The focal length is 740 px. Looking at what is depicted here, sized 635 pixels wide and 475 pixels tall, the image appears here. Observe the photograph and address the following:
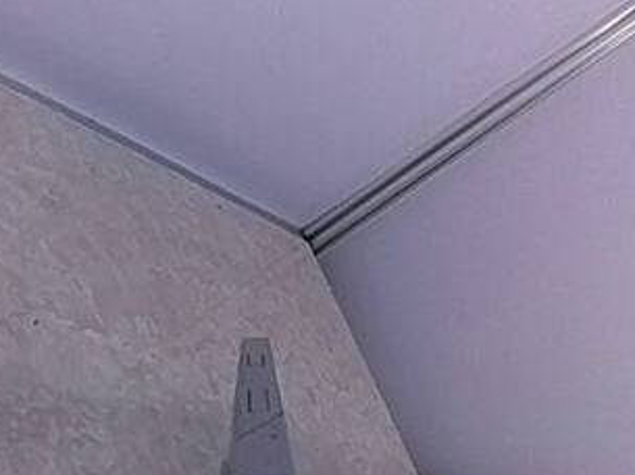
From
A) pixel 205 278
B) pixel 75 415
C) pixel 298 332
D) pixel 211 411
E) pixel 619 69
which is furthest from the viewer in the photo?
pixel 619 69

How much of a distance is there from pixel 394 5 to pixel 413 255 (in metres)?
0.35

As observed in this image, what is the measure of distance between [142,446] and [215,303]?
20.5 centimetres

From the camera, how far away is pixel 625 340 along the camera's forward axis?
77.8cm

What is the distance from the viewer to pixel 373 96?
0.81 meters

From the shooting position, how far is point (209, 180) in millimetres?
808

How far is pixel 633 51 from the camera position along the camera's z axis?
86.2 cm

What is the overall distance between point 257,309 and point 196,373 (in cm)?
15.9

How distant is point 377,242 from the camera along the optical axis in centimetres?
96.5

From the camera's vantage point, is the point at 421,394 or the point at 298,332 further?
the point at 421,394

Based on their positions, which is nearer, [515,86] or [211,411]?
[211,411]

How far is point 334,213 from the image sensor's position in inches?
38.20

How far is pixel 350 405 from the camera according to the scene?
0.73 meters

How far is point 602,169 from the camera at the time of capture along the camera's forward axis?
0.84 metres

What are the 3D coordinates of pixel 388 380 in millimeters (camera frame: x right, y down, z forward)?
(89, 176, 902)

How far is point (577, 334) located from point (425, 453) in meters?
0.23

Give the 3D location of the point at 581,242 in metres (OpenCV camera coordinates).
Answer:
(0.312, 0.003, 0.833)

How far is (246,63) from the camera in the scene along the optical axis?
68.1 cm

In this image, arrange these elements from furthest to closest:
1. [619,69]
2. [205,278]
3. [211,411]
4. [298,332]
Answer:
[619,69]
[298,332]
[205,278]
[211,411]

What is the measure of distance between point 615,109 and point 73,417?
740 mm

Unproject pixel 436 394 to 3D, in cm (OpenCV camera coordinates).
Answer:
(14.5, 18.7, 86.7)

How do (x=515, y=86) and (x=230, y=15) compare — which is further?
(x=515, y=86)

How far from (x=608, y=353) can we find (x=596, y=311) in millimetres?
50
